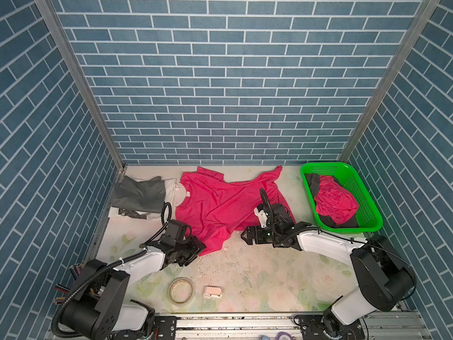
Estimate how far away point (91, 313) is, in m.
0.425
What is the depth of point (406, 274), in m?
0.473
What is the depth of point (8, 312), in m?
0.607
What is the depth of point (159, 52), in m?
0.839
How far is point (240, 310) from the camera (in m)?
0.795
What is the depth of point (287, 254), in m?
0.926
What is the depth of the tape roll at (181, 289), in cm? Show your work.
True size ≈ 9.6 cm
Opposite edges: (168, 289), (194, 289)
Size in pixels = 194 - 168 = 26 px
Focal length ≈ 230 px
Distance = focal length * true size / size in pixels = 230 * 9.6 / 26 = 84.9 cm
